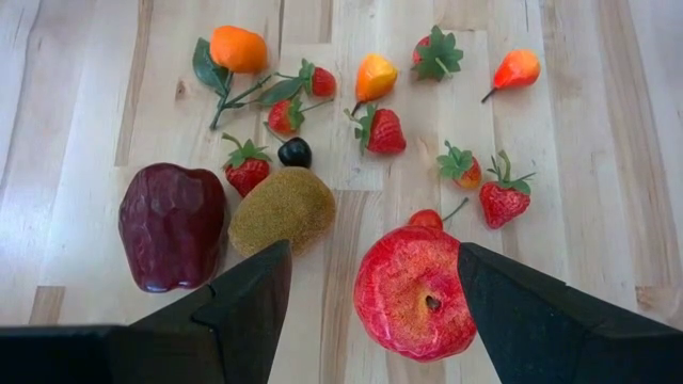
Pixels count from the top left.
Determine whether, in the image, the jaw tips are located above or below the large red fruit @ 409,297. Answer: In the image, the jaw tips are above the large red fruit @ 409,297.
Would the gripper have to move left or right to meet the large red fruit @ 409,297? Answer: It's right for the large red fruit @ 409,297.
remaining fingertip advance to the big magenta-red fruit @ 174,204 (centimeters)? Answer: I'd say 10 centimeters.
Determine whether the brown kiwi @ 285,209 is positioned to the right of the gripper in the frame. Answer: No.
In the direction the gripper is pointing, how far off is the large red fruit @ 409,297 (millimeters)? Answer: About 58 millimeters.
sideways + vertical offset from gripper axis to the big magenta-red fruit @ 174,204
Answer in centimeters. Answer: Move the gripper 11 centimeters to the left and 2 centimeters down.
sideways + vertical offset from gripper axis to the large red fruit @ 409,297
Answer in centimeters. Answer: To center the large red fruit @ 409,297 on the tool axis, the gripper moves 2 centimeters to the right and 6 centimeters down.
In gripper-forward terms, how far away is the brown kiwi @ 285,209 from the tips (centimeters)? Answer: Roughly 10 centimeters.
